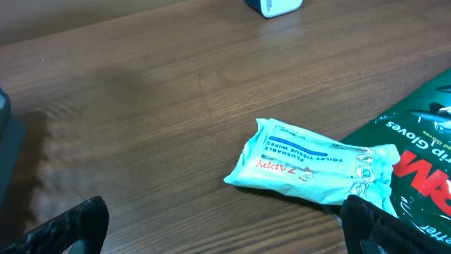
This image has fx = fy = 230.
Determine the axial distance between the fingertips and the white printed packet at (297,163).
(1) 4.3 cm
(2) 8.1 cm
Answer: (2) 8.1 cm
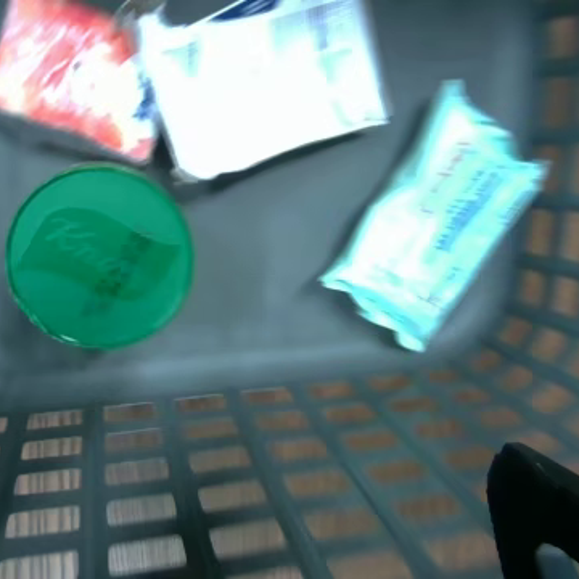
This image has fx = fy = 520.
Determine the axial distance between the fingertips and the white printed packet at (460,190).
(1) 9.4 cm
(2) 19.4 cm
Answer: (2) 19.4 cm
